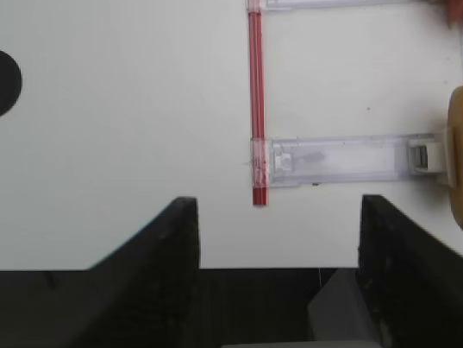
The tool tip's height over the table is 20.8 cm.
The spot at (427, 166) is 4.3 cm above the table.
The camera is 33.1 cm above the table.
